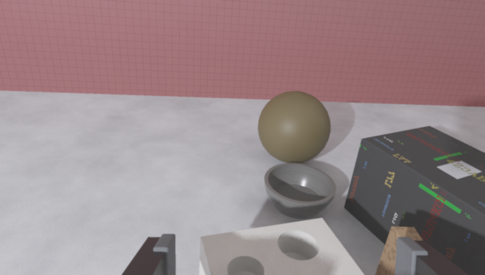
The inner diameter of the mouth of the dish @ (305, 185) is 0.05 meters.
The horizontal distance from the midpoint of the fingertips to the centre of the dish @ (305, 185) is 0.12 meters.
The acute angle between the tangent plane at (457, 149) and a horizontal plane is 0°.
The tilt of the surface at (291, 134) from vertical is 13°.
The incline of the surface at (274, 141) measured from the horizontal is 88°.
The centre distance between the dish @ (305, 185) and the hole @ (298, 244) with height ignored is 0.10 meters.
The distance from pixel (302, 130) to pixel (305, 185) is 0.05 meters.
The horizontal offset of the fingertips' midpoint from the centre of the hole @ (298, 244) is 0.02 meters.
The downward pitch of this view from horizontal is 27°.
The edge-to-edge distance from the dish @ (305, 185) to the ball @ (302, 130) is 0.01 meters.
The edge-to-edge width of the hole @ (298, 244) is 0.02 meters.
